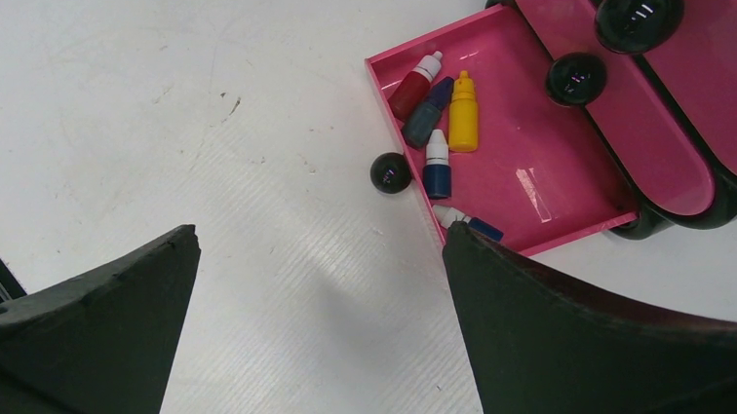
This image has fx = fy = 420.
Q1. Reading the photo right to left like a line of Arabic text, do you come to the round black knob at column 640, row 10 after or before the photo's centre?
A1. before

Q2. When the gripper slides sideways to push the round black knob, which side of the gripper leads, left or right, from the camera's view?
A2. right

